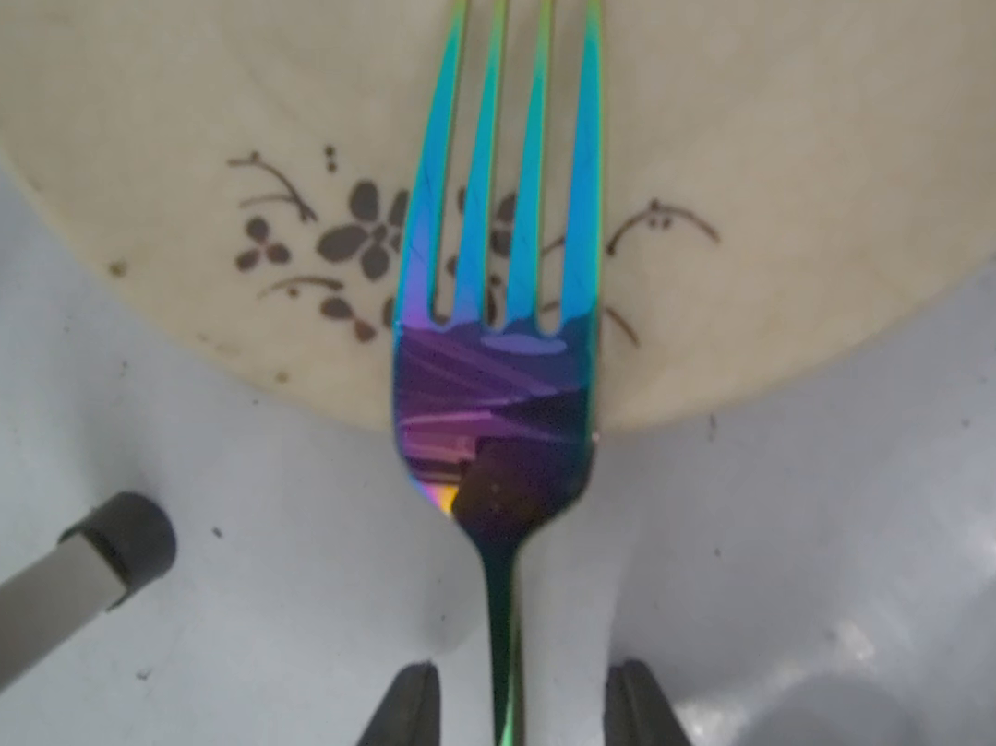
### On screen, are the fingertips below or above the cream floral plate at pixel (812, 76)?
below

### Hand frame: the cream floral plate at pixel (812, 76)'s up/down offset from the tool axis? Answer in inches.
3.2 in up

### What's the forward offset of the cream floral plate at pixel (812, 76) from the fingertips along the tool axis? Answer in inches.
0.9 in

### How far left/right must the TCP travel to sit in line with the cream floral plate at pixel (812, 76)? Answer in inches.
1.4 in to the right

